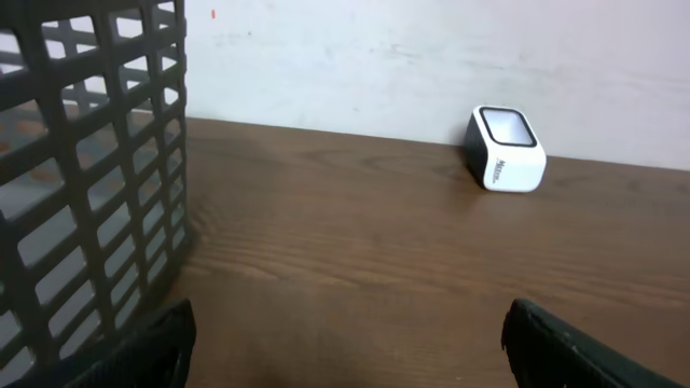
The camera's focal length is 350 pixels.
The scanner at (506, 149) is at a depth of 473 mm.
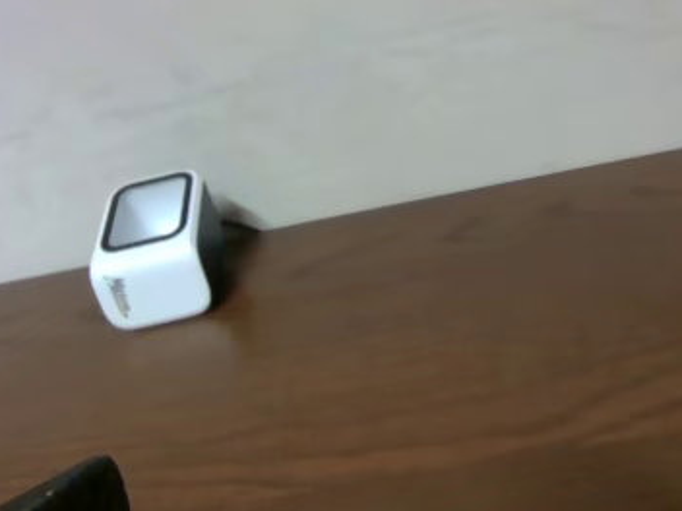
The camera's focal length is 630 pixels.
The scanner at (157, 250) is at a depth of 501 mm.
